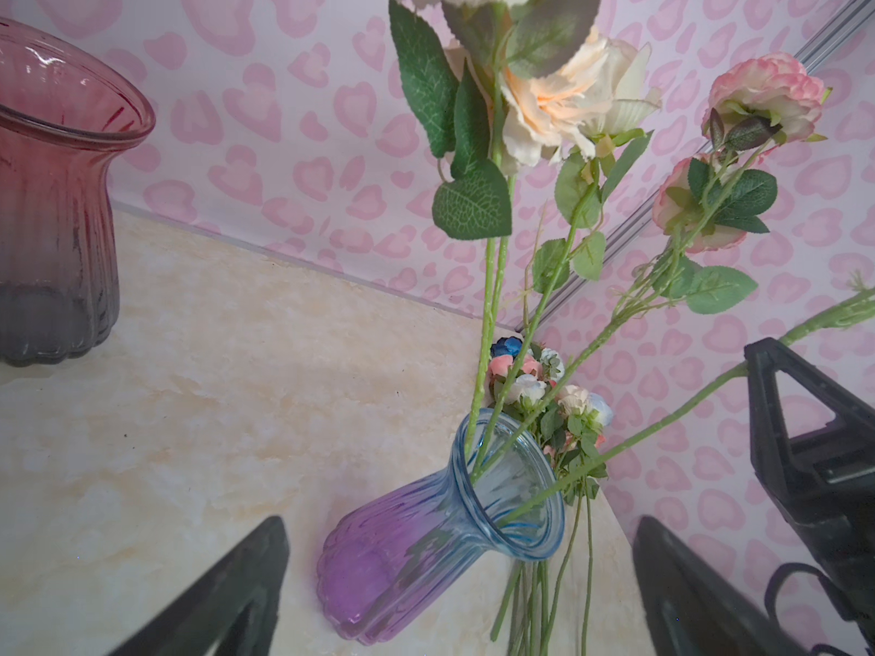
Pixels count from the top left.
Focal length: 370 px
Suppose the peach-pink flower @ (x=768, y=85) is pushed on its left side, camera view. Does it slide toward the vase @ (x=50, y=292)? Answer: No
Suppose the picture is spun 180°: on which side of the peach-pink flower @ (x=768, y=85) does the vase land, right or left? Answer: Right
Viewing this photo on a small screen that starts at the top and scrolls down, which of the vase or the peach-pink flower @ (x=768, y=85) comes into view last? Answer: The vase
